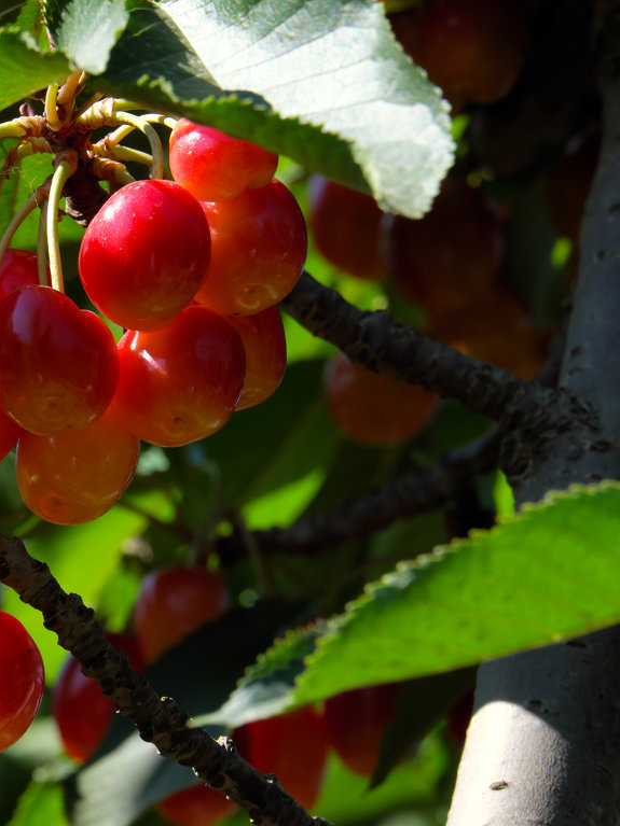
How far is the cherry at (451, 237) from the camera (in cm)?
115.8
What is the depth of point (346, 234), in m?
1.223
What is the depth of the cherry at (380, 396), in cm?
118.7
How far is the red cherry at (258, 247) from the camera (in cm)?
88.7
